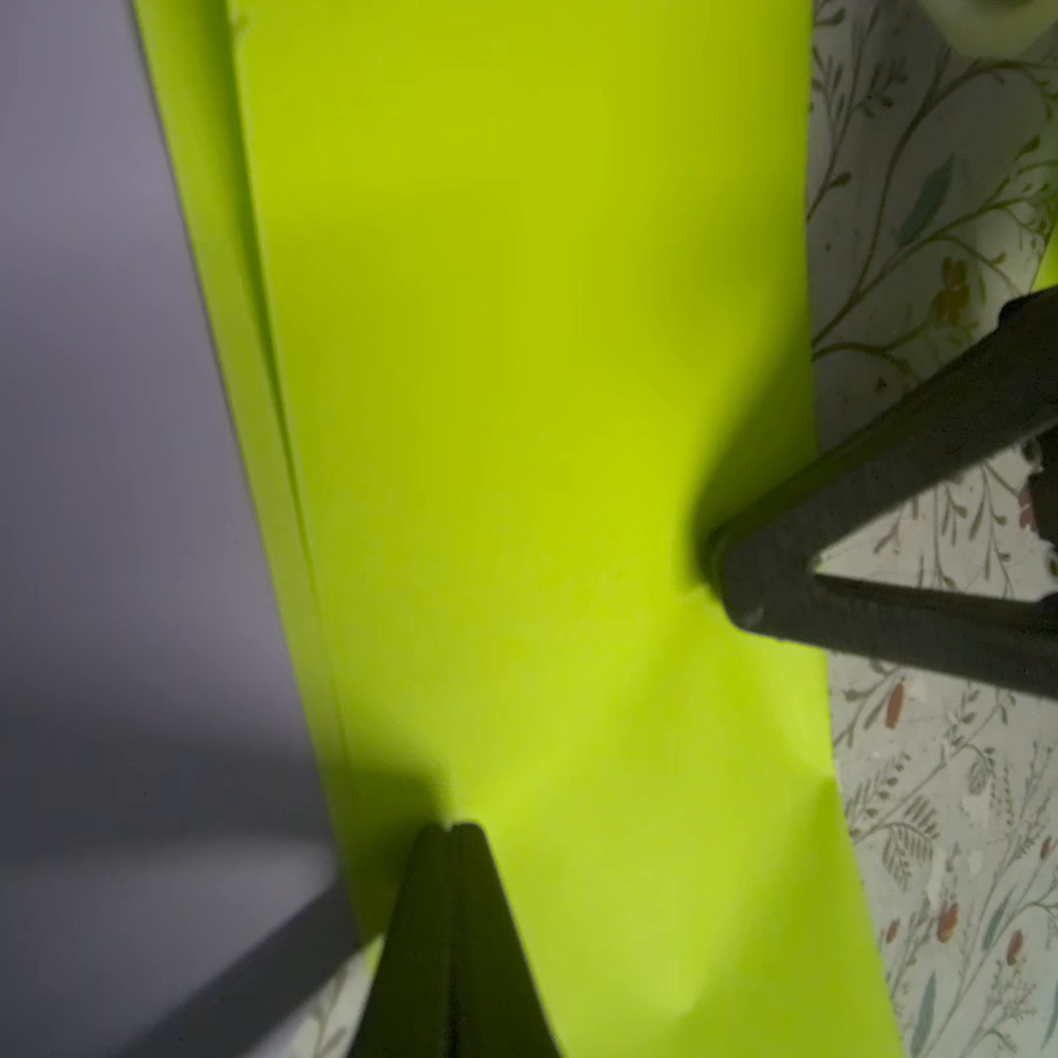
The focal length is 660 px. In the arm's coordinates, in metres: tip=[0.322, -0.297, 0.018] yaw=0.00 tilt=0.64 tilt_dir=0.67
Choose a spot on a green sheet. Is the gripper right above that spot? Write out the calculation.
Green sheet: pixel (480, 104)
Going straight down, the gripper lands at: (438, 847)
Offset right in the picture ≈ -0.001 m
Offset up in the picture ≈ 0.093 m
Picture right, in the arm's axes = (cos(yaw), sin(yaw)) = (cos(0.00), sin(0.00)) = (1.000, 0.000)
Picture up, in the arm's axes = (-sin(yaw), cos(yaw)) = (0.000, 1.000)
Move = offset right * picture right + offset up * picture up = -0.001 * (1.000, 0.000) + 0.093 * (0.000, 1.000) = (-0.001, 0.093) m
New position = tip + move = (0.322, -0.297) + (-0.001, 0.093) = (0.321, -0.204) m
Length of the move = sqrt((-0.001)^2 + 0.093^2) = 0.093 m
Lined up (within 0.02 m)? 0.093 >= 0.02, so no
